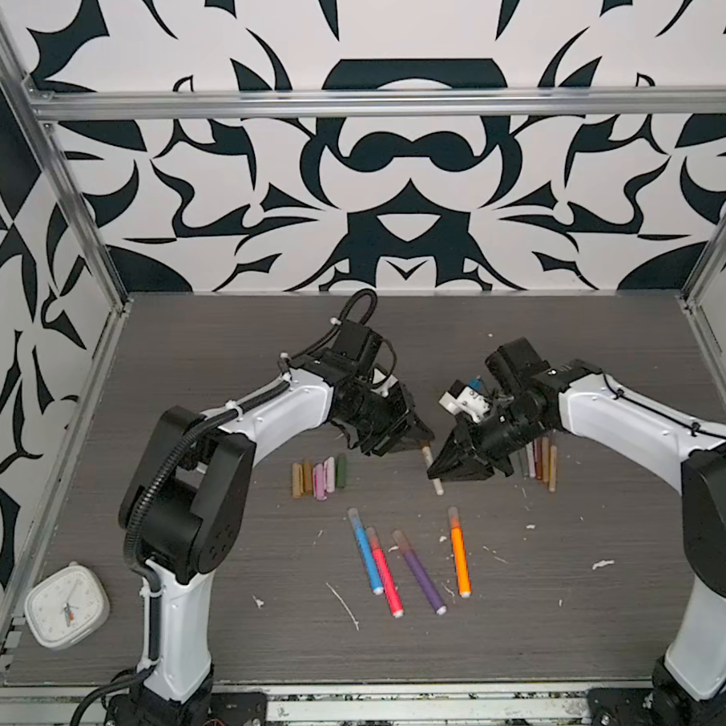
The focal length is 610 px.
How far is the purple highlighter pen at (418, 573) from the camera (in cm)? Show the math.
Opposite edges: (393, 530), (444, 616)
Physical span ≈ 13.6 cm
Span in the image = √((444 - 393)² + (616 - 530)²) = 100 px
Distance from the camera = focal length · physical span / span in the image = 610 · 13.6 / 100 = 83.0 cm
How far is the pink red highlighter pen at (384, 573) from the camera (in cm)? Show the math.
Opposite edges: (370, 530), (399, 616)
Physical span ≈ 12.4 cm
Span in the image = √((399 - 370)² + (616 - 530)²) = 91 px
Distance from the camera = focal length · physical span / span in the image = 610 · 12.4 / 91 = 83.1 cm
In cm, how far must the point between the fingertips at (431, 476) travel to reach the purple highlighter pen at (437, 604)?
17.6
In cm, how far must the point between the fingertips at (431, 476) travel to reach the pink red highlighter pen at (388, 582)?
16.3
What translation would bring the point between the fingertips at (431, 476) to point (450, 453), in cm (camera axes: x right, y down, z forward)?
2.6, -3.5, -1.1
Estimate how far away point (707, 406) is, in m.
1.088
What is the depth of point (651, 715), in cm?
73.8
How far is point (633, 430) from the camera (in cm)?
58.8
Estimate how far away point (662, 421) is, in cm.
57.4
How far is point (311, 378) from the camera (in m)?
0.698
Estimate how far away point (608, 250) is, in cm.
119.8
